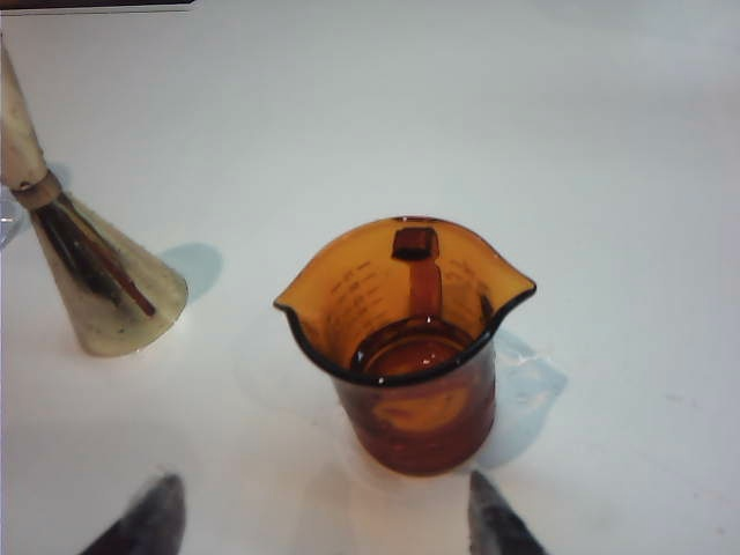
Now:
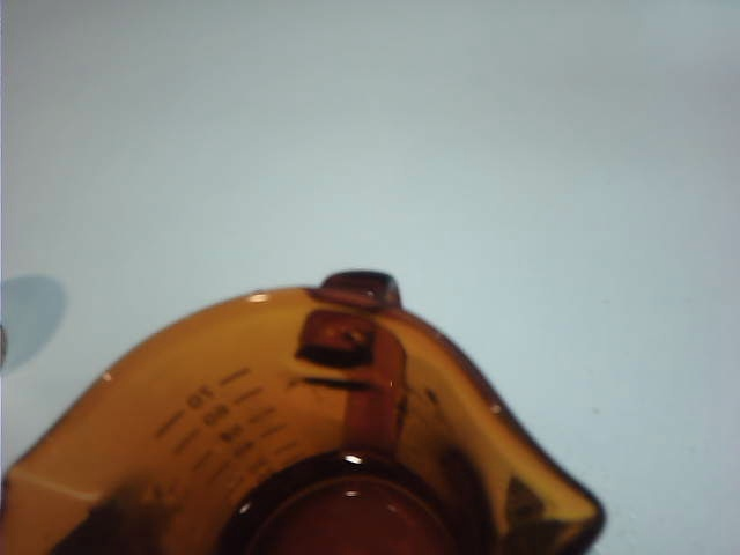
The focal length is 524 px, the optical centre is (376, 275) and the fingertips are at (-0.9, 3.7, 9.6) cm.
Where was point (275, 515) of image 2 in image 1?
[374, 358]
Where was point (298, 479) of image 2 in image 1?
[386, 338]
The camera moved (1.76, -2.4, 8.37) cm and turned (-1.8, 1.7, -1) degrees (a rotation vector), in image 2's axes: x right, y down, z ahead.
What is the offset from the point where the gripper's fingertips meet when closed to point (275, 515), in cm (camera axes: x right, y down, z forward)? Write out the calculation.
Same point in image 1: (374, 358)
Lens distortion: small
Corrected for the turn = (374, 358) rotated by (1.8, -1.7, 1) degrees = (357, 341)
Shift in y = 341 - 515 = -174 px
Pixels from centre = 341 - 275 = 66 px
Depth = (focal length × move down - pixels from centre × move ahead) / shift = (524 × (-2.4) - 66 × 8.37) / (-174) = (-1257.6 - 552.42) / (-174) = -1810.02 / (-174) = 10.4 cm
Right of the camera = (x - centre x) × depth / focal length = (275 - 376) × 10.4 / 524 = -2.0 cm
Down from the camera = (y - centre y) × depth / focal length = (515 - 275) × 10.4 / 524 = 4.8 cm
Offset = (right, down, depth) - fingertips = (-2.0, 4.8, 10.4) - (-0.9, 3.7, 9.6) = (-1.1, 1.1, 0.8) cm
Would closing now pinch that exact spot? maybe
